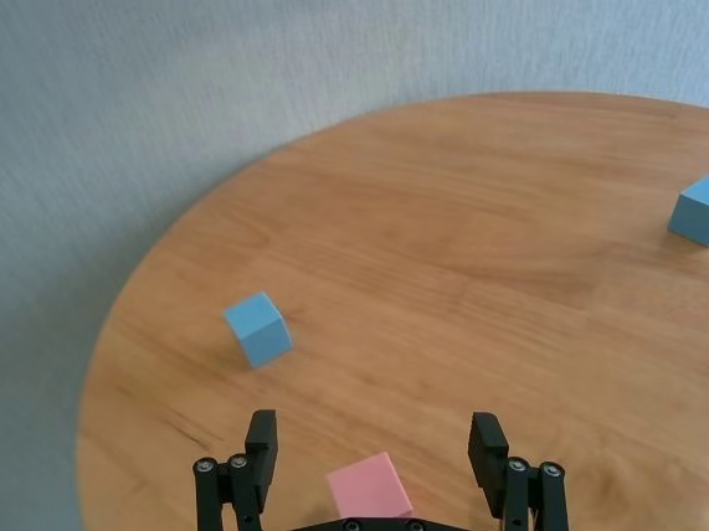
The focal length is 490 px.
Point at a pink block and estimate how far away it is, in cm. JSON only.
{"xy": [370, 485], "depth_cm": 21.6}
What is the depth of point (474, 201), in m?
0.40
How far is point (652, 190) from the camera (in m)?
0.38
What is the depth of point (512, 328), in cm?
30.4
